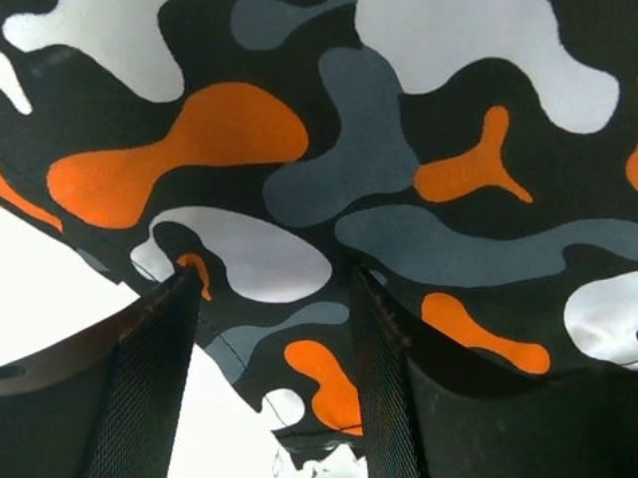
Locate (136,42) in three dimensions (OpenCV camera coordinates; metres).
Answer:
(-0.035, -0.038, 0.095)

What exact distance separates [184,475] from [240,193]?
0.640ft

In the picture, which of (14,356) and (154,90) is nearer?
(154,90)

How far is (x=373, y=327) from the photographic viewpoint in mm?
97

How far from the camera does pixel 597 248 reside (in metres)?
0.14

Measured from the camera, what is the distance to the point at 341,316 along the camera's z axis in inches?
6.25

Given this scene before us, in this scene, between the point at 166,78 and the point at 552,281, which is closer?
the point at 166,78

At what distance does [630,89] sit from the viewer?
4.05 inches

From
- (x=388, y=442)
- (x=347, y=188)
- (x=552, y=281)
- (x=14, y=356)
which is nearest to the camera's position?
(x=388, y=442)

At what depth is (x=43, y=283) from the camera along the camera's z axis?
148 millimetres

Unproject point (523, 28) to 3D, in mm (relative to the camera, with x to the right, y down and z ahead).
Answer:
(38, -39, 94)

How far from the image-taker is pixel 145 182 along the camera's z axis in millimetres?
120

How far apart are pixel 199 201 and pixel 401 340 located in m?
0.06

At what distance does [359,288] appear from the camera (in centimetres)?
12.5

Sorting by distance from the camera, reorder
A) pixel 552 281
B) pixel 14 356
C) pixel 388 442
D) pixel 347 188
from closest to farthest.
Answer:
pixel 388 442 < pixel 347 188 < pixel 552 281 < pixel 14 356

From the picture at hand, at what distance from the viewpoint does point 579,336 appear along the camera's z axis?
0.17 metres

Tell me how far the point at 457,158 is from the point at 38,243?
0.363ft

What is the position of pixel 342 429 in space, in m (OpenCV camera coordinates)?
(0.009, 0.074, 0.205)

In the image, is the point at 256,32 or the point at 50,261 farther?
the point at 50,261

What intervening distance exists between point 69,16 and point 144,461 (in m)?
0.08

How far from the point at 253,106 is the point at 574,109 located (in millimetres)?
66

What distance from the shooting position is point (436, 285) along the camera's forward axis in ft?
0.48

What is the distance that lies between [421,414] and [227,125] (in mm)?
72
